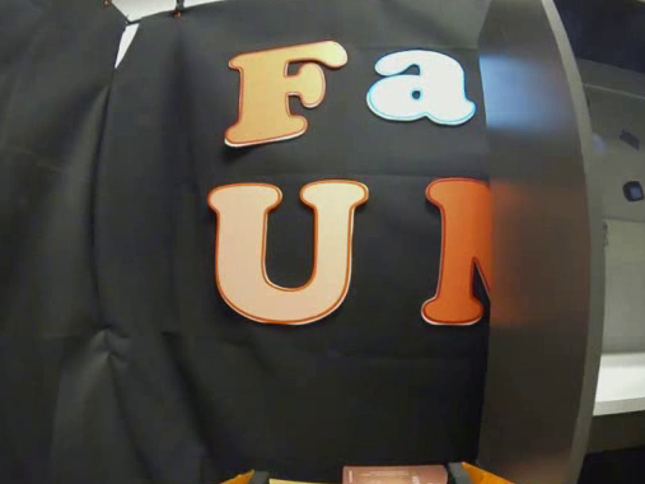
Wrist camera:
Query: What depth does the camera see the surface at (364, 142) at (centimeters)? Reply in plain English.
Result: The depth of the surface at (364, 142) is 78.0 centimetres.
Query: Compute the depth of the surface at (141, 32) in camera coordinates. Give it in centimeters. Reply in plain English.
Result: The surface at (141, 32) lies at roughly 86.9 centimetres from the camera.
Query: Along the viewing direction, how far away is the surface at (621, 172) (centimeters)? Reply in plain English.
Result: From where the picture was taken, the surface at (621, 172) is about 54.8 centimetres away.
